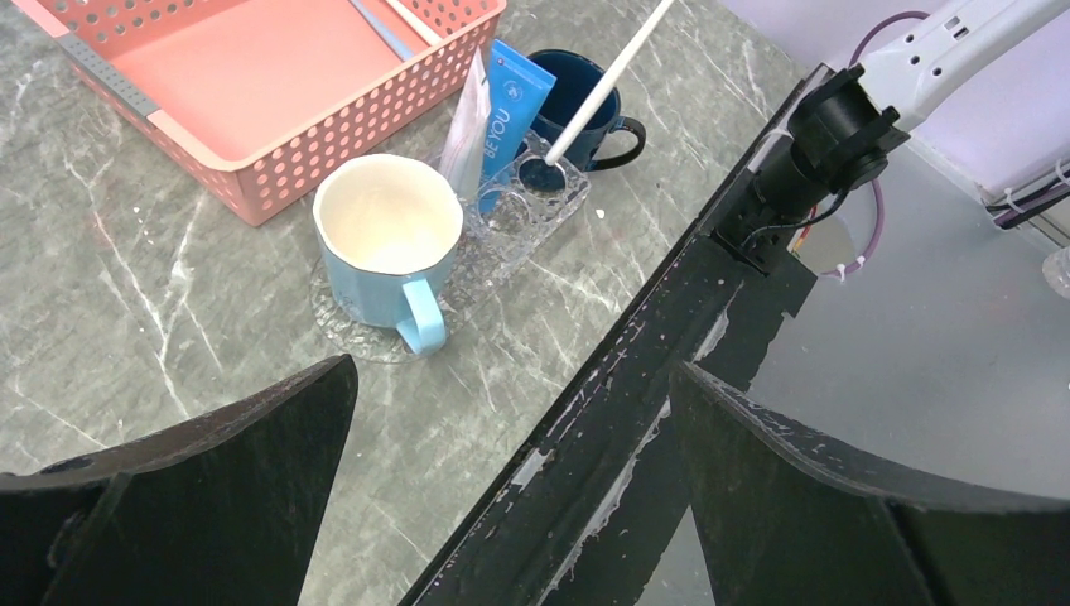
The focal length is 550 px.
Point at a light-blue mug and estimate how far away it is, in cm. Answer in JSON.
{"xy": [388, 215], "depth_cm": 35.3}
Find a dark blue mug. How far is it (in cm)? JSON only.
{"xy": [569, 66], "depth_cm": 46.2}
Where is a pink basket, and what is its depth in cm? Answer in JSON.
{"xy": [261, 85], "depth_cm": 46.3}
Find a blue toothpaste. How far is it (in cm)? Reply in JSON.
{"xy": [521, 82], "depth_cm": 34.8}
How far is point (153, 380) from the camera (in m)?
0.346
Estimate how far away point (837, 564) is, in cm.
6.7
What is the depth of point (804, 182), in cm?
50.9
